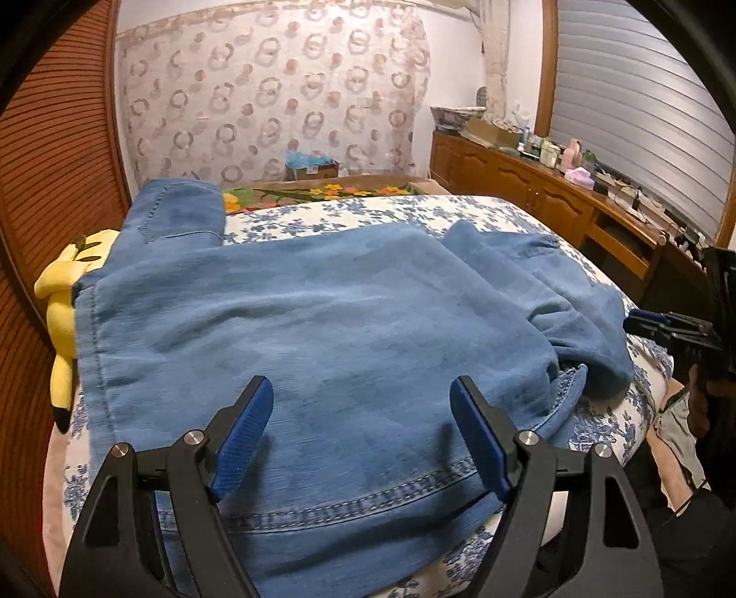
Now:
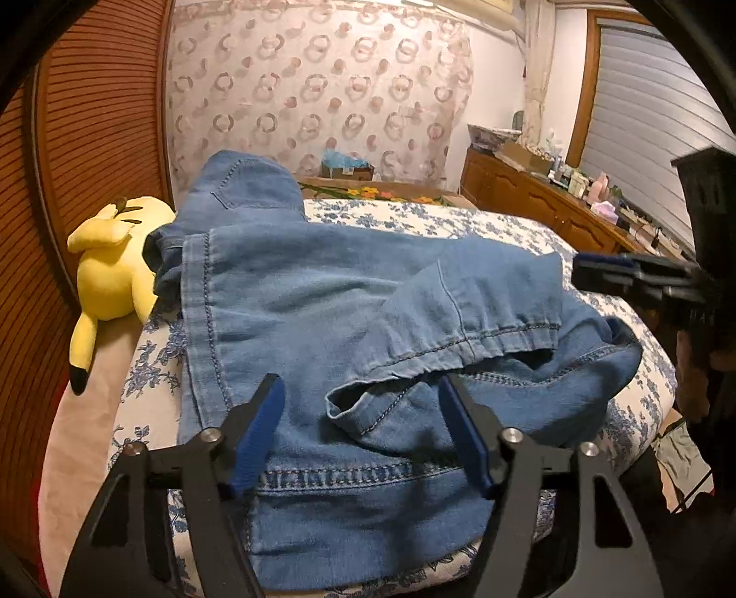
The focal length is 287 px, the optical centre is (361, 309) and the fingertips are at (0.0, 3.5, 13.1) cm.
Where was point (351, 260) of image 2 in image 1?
[236, 282]
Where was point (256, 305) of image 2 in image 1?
[141, 348]
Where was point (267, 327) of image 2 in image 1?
[152, 368]
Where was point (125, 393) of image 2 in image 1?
[70, 435]
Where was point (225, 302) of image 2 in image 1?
[112, 348]
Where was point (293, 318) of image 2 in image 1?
[176, 356]
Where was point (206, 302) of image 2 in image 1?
[96, 351]
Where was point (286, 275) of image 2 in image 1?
[169, 312]
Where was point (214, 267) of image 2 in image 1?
[99, 317]
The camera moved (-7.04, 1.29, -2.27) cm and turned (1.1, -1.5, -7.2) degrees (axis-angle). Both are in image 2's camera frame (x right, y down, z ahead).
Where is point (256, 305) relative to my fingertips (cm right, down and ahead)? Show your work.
Same point in image 1: (141, 348)
Lens distortion: too large to triangulate
Depth by eye ~ 15.4 cm
Right of the camera ~ -5.9 cm
Down from the camera ~ -0.2 cm
Offset = (right, down, depth) - fingertips = (-5.9, -0.2, 15.4) - (0.0, 3.5, 13.1) = (-5.9, -3.7, 2.3) cm
Between the fingers? no
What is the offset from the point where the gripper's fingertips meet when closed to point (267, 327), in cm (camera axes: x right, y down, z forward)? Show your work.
Same point in image 1: (152, 368)
Lens distortion: too large to triangulate
Depth by eye ~ 14.9 cm
Right of the camera = (x - centre x) * depth / focal length = (267 - 361) * 14.9 / 287 = -4.9 cm
Down from the camera = (y - centre y) * depth / focal length = (327 - 309) * 14.9 / 287 = 0.9 cm
Offset = (right, down, depth) - fingertips = (-4.9, 0.9, 14.9) - (0.0, 3.5, 13.1) = (-4.9, -2.6, 1.8) cm
Between the fingers? no
